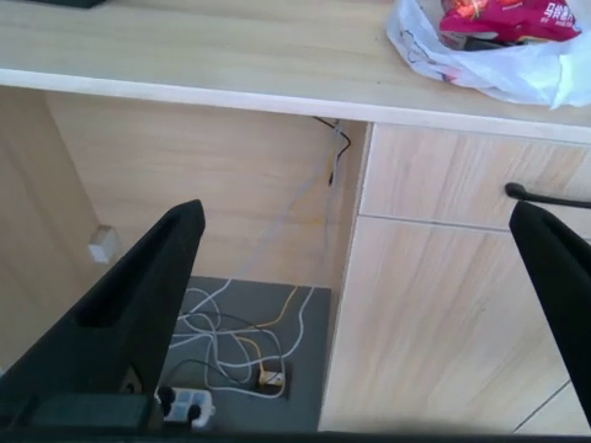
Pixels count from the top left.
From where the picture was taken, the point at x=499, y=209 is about 48 centimeters away.
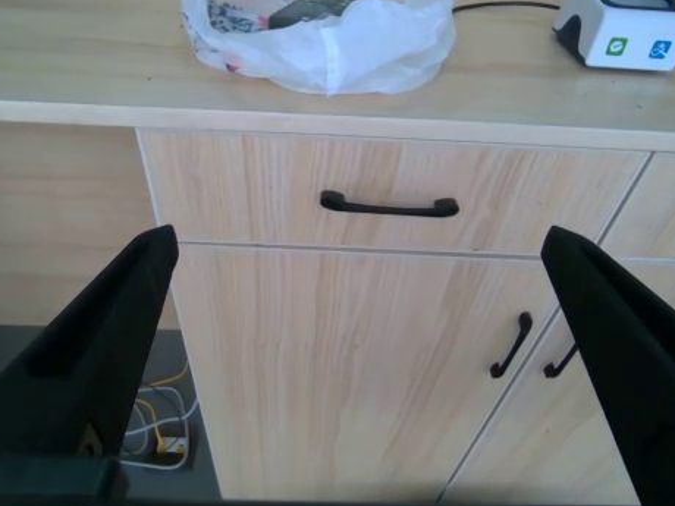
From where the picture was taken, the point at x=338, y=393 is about 70 centimeters away.
